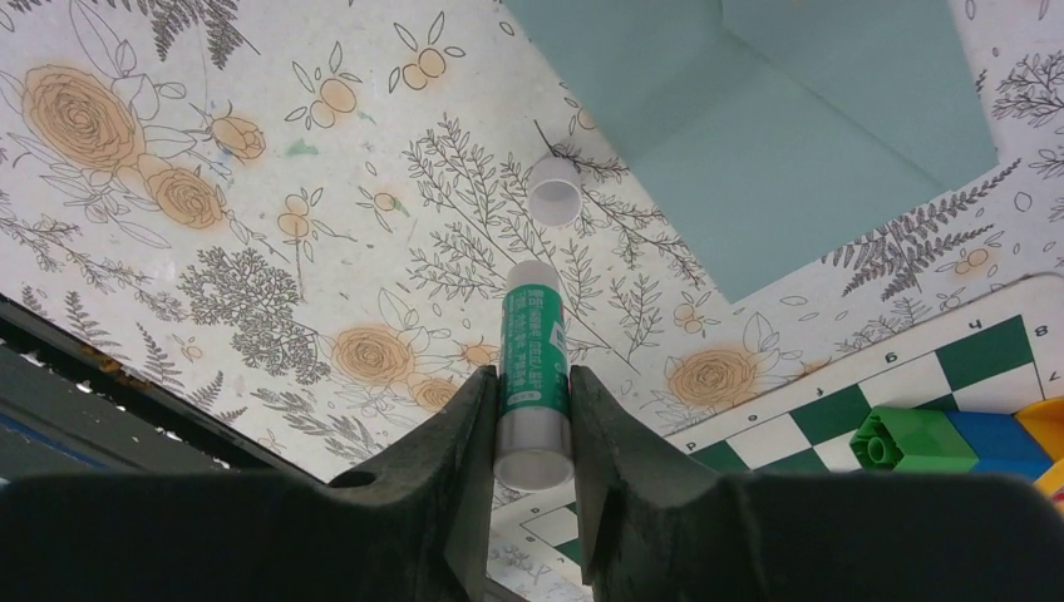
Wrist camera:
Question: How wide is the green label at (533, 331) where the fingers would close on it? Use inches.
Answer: Roughly 0.7 in.

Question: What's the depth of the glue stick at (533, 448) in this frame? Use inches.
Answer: Roughly 4.8 in.

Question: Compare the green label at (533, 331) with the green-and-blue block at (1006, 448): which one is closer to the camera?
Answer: The green label.

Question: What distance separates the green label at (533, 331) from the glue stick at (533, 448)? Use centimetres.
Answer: Roughly 3.8 cm.

